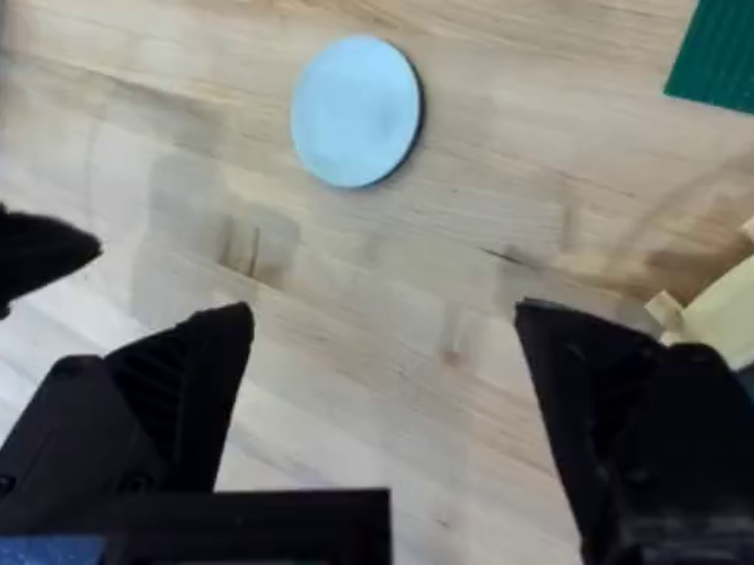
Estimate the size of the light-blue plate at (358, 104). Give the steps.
Physical span ≈ 11.4 cm
Opposite edges: (355, 36), (355, 187)
Span in the image = 187 - 36 = 151 px
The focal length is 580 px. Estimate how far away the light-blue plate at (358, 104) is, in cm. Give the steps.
Depth = focal length · physical span / span in the image = 580 · 11.4 / 151 = 43.8 cm
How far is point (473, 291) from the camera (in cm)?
41.6
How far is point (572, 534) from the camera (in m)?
0.393
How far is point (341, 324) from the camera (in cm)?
47.1
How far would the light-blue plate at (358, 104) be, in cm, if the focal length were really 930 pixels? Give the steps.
Depth = focal length · physical span / span in the image = 930 · 11.4 / 151 = 70.2 cm
